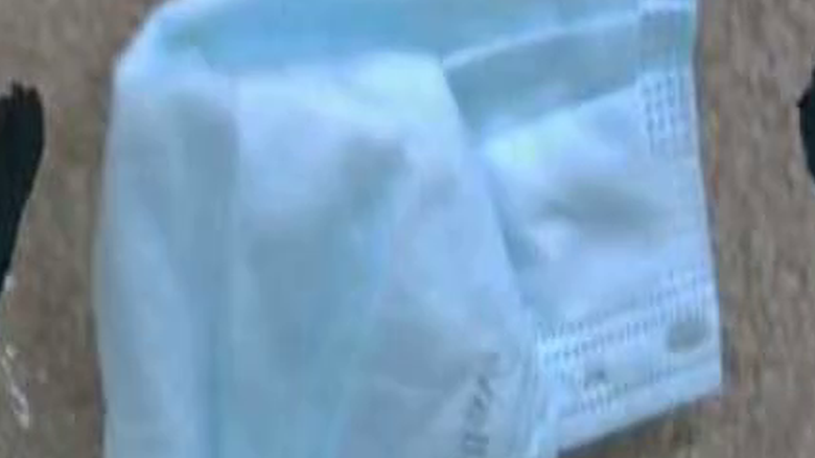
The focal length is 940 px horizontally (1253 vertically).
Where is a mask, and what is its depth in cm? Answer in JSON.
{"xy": [409, 255], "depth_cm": 14.5}
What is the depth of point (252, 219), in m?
0.14
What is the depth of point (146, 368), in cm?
14.7
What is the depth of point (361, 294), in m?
0.14
